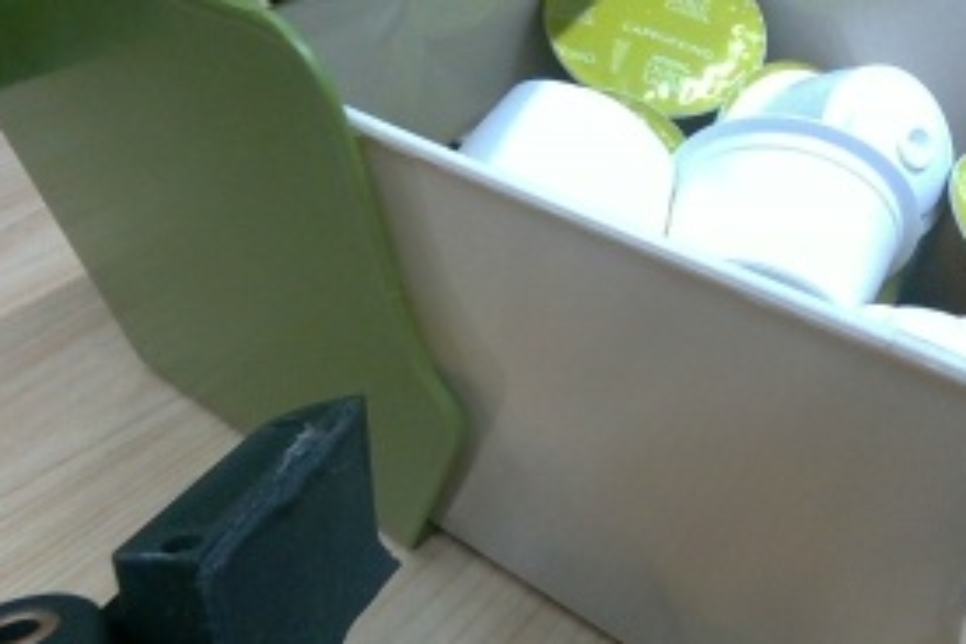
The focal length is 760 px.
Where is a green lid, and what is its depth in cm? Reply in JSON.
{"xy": [663, 50], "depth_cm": 18.3}
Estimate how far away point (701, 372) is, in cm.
8.6
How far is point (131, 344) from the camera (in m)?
0.23
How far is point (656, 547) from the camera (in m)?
0.12
